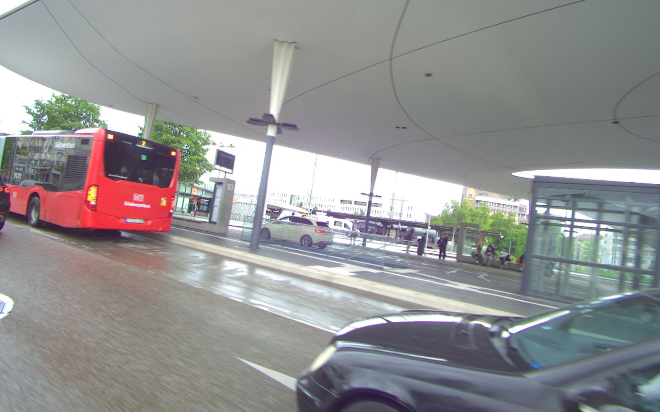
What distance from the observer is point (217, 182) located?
52.2 feet

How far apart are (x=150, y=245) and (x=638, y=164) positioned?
24.1 m

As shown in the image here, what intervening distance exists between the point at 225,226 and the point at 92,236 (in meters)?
5.95

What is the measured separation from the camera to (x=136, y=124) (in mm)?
37982

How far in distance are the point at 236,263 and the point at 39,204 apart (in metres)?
6.99

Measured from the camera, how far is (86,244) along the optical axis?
346 inches

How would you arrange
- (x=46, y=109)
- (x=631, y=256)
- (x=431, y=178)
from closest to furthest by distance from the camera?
(x=631, y=256) → (x=431, y=178) → (x=46, y=109)

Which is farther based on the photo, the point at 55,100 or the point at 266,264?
the point at 55,100

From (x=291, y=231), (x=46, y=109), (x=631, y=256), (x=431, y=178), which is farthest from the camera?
(x=46, y=109)

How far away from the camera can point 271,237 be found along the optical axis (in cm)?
1836

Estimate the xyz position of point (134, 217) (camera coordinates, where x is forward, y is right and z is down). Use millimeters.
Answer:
(9932, -5758, 51)

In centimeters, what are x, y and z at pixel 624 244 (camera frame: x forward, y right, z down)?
(856, 739, 71)

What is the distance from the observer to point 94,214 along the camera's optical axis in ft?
29.7

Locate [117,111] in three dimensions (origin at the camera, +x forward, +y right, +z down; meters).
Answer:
(26.34, -16.65, -7.80)

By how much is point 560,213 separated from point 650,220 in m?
2.13

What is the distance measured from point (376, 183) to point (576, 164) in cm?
1293

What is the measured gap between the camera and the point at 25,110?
34711 millimetres

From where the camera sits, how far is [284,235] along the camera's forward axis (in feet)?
58.9

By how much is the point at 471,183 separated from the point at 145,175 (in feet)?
89.9

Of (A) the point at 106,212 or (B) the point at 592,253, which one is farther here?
(B) the point at 592,253

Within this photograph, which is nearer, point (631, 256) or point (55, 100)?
point (631, 256)

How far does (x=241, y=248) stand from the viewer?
428 inches

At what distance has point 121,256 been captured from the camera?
9709mm
